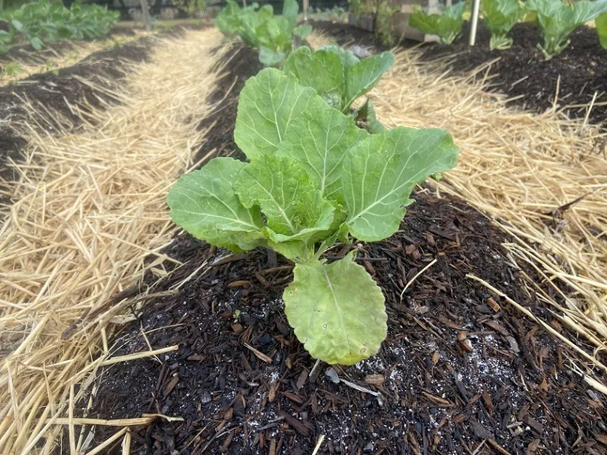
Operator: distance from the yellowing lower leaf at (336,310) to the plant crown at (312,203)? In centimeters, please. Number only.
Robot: 12.2
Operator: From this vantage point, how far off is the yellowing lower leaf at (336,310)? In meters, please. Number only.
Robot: 0.486
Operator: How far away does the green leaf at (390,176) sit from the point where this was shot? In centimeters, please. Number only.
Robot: 52.6
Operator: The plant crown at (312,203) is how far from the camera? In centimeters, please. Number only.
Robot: 53.3
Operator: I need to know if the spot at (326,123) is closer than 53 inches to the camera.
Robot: Yes
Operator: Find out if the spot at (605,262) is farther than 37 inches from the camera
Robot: No
